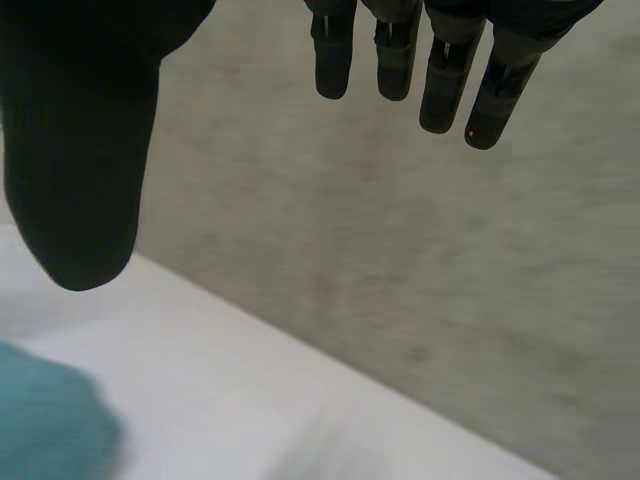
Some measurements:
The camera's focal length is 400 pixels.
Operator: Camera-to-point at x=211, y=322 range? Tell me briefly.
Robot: Close to 66.1cm.
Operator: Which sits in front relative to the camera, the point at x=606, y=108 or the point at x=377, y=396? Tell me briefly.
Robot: Going with the point at x=606, y=108.
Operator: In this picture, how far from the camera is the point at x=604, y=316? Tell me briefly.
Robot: Estimated at 52.0cm.
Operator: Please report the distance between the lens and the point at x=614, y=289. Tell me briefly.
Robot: Roughly 51.4cm from the viewpoint.
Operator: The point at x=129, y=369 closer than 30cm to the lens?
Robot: no
